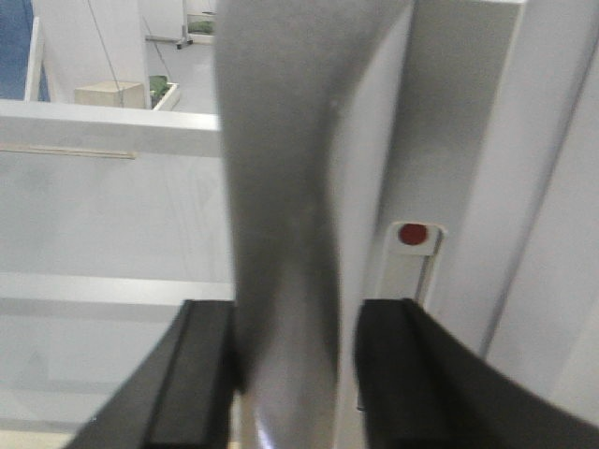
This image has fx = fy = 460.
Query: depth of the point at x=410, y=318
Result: 4.0 inches
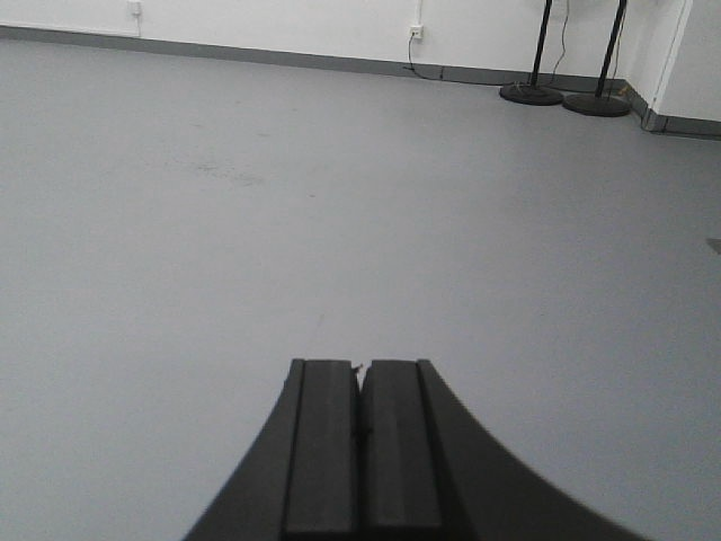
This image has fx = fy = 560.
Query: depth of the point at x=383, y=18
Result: 148.1 inches
